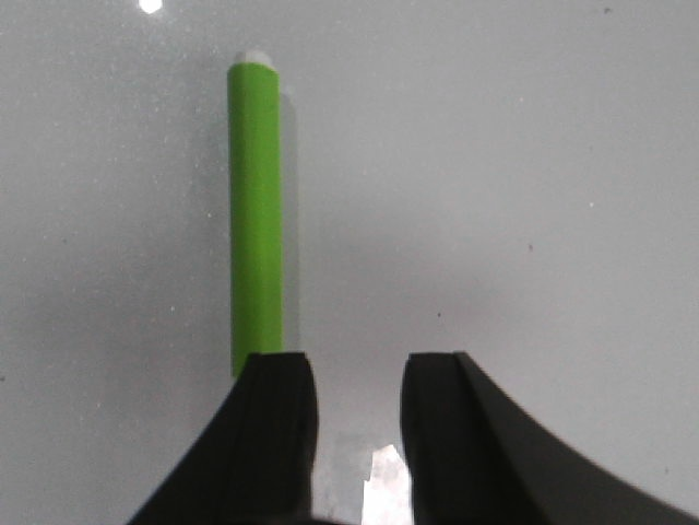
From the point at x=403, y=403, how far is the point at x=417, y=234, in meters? 0.074
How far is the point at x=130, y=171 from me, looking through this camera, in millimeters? 174
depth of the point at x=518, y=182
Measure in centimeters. 17.8
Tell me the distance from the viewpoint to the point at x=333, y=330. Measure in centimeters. 17.3
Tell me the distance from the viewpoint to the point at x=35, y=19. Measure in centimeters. 17.6
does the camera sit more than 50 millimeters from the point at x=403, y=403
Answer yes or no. Yes.
